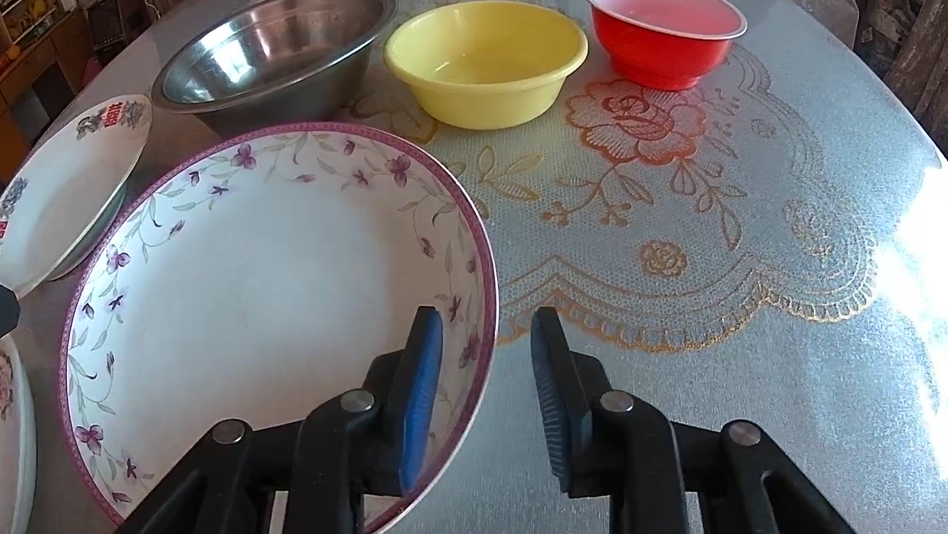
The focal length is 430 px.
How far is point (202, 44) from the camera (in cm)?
25.9
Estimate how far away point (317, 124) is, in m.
0.20
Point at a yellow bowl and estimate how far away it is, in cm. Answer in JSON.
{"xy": [481, 64], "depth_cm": 27.9}
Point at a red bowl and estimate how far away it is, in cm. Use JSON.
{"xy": [663, 33], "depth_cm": 21.6}
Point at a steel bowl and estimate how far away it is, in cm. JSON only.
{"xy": [291, 58], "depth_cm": 29.0}
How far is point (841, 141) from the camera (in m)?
0.23
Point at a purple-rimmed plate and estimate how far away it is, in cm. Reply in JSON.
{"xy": [248, 289], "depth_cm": 16.6}
